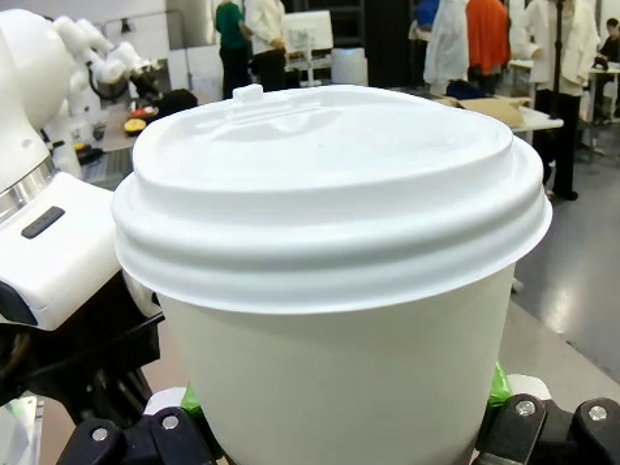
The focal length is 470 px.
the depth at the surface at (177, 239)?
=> approximately 69 mm
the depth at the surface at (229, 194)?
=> approximately 66 mm
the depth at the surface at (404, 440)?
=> approximately 86 mm
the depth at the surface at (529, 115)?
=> approximately 1909 mm
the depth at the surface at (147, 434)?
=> approximately 102 mm
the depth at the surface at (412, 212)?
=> approximately 65 mm
